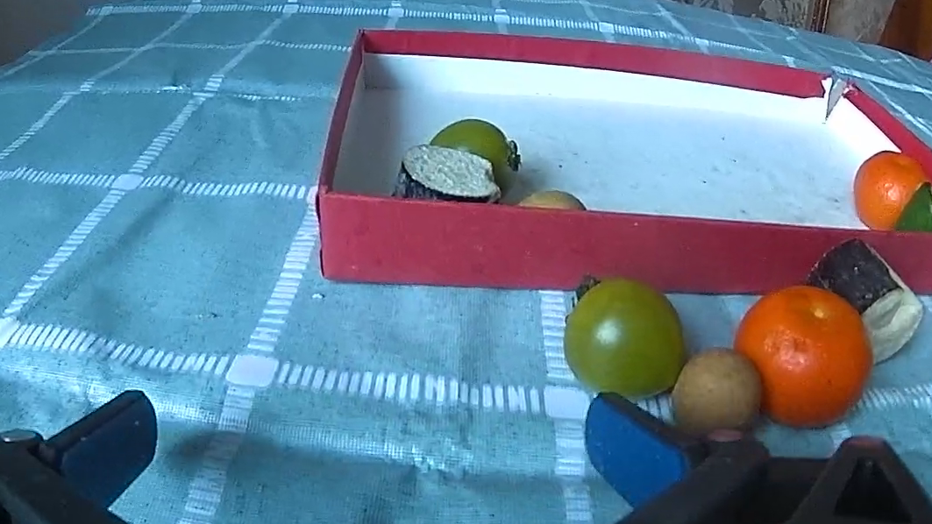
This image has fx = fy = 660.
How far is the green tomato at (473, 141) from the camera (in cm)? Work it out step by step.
True size: about 3.1 cm
Endpoints: (448, 125), (517, 169)
Apparent size = sqrt((517 - 448)^2 + (169 - 125)^2) = 82 px
Depth = focal length * true size / apparent size = 660 * 3.1 / 82 = 25.0 cm
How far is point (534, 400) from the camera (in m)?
0.174
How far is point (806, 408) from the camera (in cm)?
14.7
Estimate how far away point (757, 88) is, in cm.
35.0
